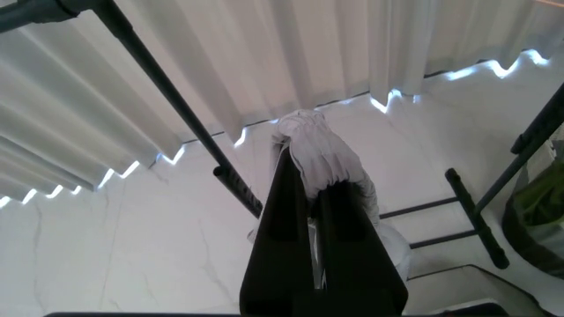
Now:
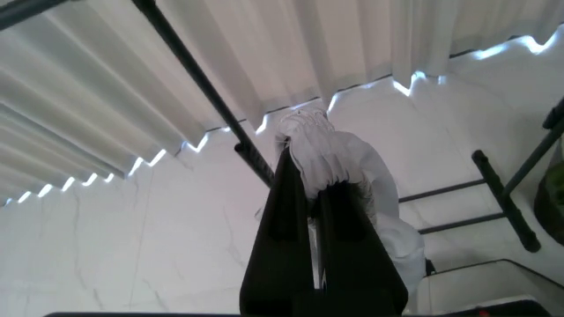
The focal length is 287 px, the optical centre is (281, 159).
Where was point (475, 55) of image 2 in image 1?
[447, 76]
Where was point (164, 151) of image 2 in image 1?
[137, 163]
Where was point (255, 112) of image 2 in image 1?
[233, 125]
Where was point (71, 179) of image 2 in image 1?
[33, 191]
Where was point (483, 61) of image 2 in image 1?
[454, 82]
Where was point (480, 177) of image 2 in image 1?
[453, 195]
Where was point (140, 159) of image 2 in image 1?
[111, 171]
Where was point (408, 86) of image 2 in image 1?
[385, 104]
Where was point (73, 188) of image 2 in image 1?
[35, 201]
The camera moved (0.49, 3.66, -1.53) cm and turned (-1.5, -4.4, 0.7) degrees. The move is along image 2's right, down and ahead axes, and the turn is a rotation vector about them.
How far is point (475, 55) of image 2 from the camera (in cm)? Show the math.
In image 1: (447, 76)
Lens distortion: small
Without the rotation = (447, 76) rotated by (1.5, 4.4, -0.7) degrees = (478, 61)
Disparity in y = 61 - 55 = 6 px, too small to triangulate
Depth ≈ 140.1 cm
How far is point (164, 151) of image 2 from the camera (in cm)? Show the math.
In image 1: (137, 163)
Lens distortion: small
Without the rotation = (137, 163) rotated by (1.5, 4.4, -0.7) degrees = (164, 157)
Disparity in y = 157 - 151 = 6 px, too small to triangulate
Depth ≈ 175.6 cm
